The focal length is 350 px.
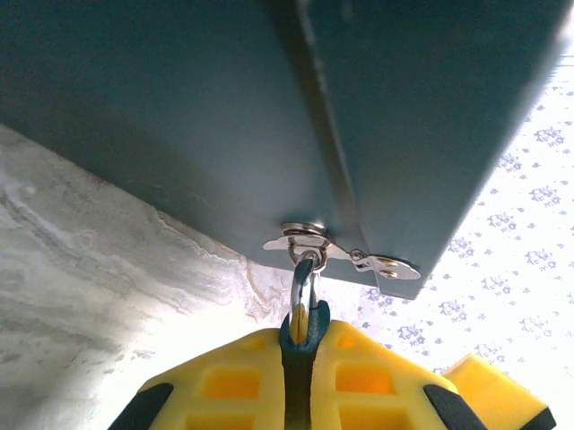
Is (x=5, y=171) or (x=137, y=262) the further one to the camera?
(x=137, y=262)

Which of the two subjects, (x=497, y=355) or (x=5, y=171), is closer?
(x=5, y=171)

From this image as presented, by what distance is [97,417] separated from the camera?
0.089 m

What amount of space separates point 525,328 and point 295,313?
0.672 meters

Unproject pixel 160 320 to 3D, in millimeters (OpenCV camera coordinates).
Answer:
(-40, 32, 108)

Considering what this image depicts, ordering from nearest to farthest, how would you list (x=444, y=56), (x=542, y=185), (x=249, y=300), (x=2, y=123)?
(x=444, y=56) < (x=2, y=123) < (x=249, y=300) < (x=542, y=185)

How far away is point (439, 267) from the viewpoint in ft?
2.148

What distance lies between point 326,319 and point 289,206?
3.2 centimetres

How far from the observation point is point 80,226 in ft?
0.253

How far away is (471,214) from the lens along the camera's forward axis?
26.00 inches

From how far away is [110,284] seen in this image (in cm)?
8.8

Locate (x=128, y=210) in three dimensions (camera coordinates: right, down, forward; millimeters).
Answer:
(-42, -1, 90)

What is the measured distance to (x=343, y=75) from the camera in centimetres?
3.6

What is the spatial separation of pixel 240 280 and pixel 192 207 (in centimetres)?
7.4

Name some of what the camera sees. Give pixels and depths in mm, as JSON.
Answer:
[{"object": "hasp", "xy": [316, 238], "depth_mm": 82}]

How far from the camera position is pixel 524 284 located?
0.610 m

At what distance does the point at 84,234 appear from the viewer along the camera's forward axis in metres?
0.078
